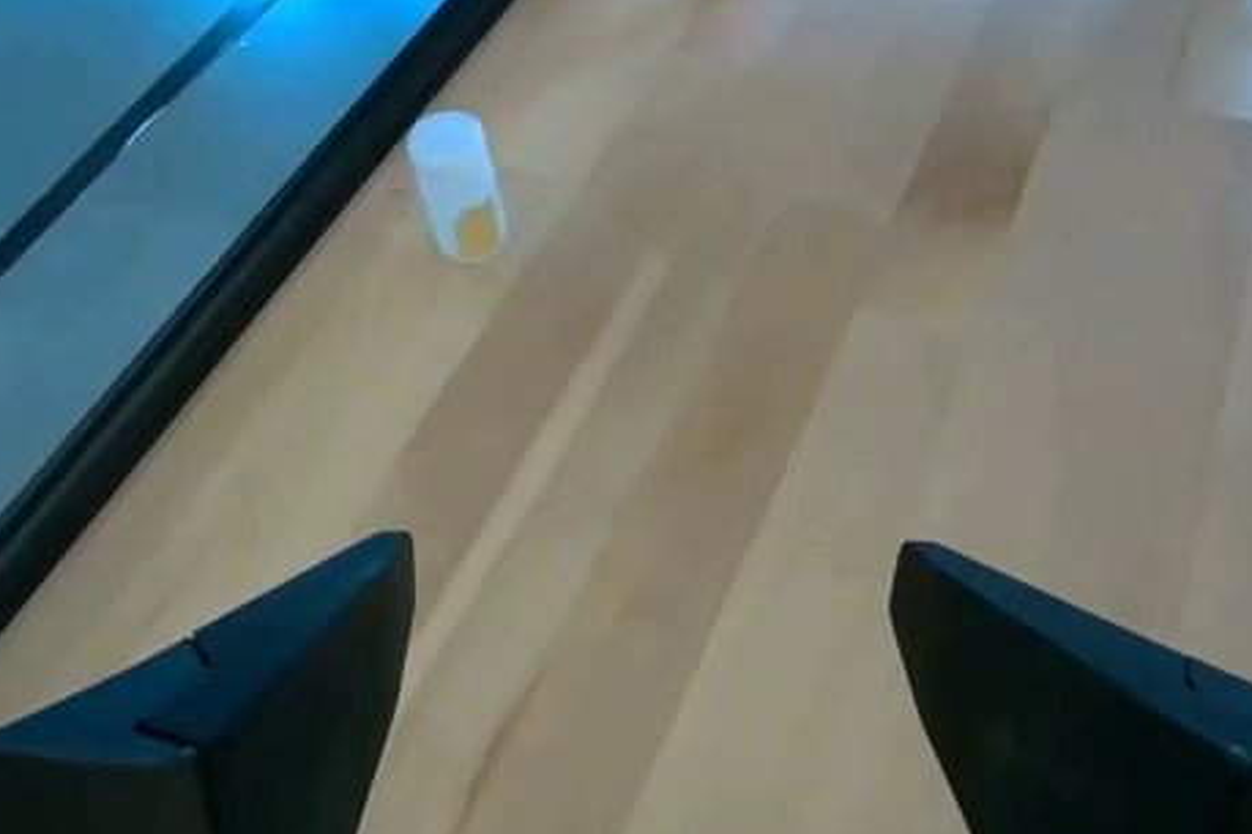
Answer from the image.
> Tell me if the yellowish bottle is wider than 6.3 centimetres.
No
> Determine the length of the yellowish bottle. Round it. Say it as you would aloud.
Seven centimetres
